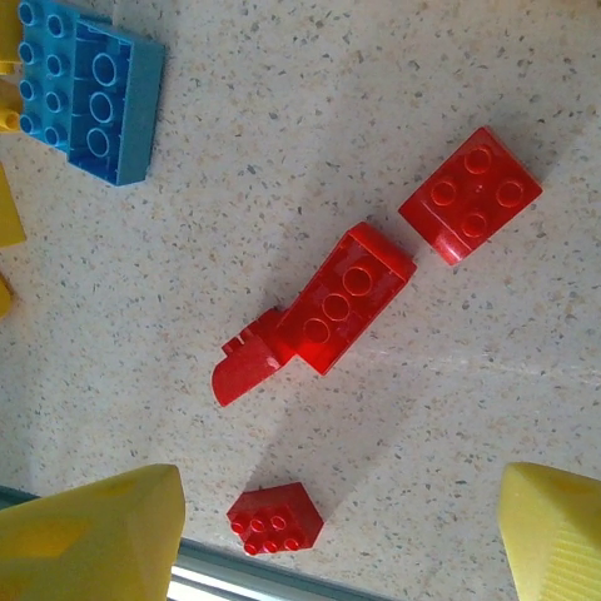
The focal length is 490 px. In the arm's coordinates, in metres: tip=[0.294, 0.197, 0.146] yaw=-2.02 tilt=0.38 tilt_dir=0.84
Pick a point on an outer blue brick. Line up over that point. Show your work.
Outer blue brick: at (118, 63)
Where the gripper would land: (449, 281)
Gap right in the picture ~ -0.141 m
Gap up in the picture ~ 0.091 m
Picture right, in the arm's axes = (cos(yaw), sin(yaw)) = (cos(-2.02), sin(-2.02)) = (-0.434, -0.901)
Picture up, in the arm's axes = (-sin(yaw), cos(yaw)) = (0.901, -0.434)
Move = gap right * picture right + gap up * picture up = -0.141 * (-0.434, -0.901) + 0.091 * (0.901, -0.434) = (0.143, 0.088) m
Target = tip + move = (0.294, 0.197) + (0.143, 0.088) = (0.437, 0.285) m
Distance to move = sqrt(0.143**2 + 0.088**2) = 0.168 m
Lined up before the move (within 0.02 m)? 0.168 >= 0.02, so no
